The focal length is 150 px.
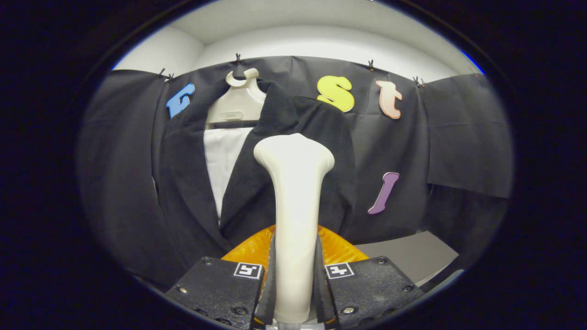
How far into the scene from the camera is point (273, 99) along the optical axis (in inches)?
8.71

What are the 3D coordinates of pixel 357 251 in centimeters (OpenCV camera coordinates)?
(4.3, 7.0, 8.3)

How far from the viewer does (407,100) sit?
0.640 m

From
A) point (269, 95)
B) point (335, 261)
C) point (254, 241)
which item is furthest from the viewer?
point (269, 95)

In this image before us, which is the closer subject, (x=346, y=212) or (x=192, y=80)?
(x=346, y=212)

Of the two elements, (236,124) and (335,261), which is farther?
(236,124)

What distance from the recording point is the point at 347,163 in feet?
0.806

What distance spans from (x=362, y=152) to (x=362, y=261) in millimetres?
702

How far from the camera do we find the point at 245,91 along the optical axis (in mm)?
237

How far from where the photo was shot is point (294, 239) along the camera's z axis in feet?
0.334

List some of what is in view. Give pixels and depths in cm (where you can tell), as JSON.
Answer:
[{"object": "garment steamer", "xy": [296, 201], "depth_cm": 11.8}, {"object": "black jacket", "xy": [333, 135], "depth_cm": 24.7}, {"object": "grey tabletop", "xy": [408, 254]}, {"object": "white hanger", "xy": [239, 99]}]

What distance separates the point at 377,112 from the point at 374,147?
0.220m

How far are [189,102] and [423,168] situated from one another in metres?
1.509

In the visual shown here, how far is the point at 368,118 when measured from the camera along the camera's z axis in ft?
2.186

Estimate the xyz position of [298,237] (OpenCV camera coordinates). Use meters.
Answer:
(0.000, 0.062, 0.103)

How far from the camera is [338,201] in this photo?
0.240 meters

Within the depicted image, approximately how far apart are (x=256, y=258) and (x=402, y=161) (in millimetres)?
913

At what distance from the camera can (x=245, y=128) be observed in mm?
223
